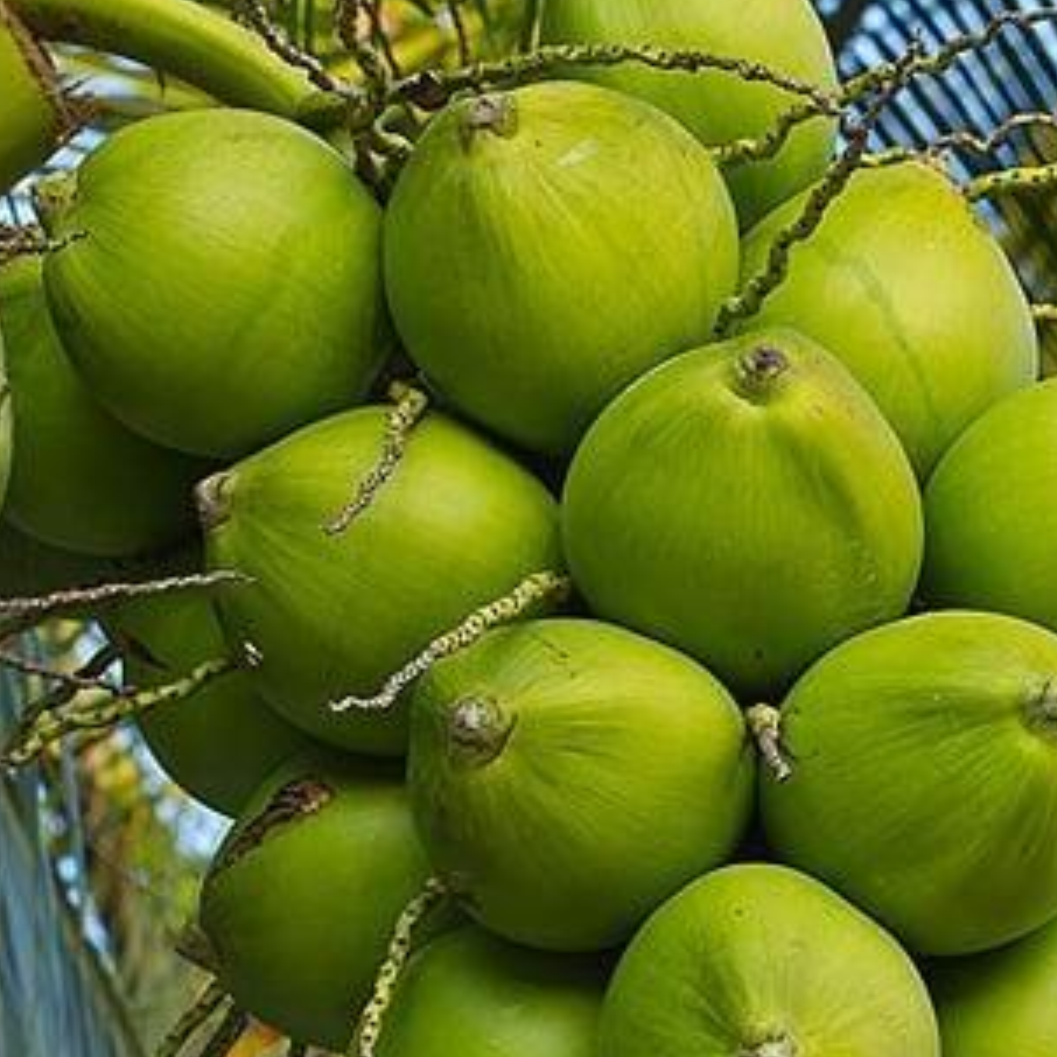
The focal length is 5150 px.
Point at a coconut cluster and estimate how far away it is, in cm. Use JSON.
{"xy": [677, 747], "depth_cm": 235.1}
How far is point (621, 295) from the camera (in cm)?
246.9
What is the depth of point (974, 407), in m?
2.552
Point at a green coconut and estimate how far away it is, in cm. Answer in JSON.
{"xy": [554, 253], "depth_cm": 245.4}
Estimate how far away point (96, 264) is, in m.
2.484
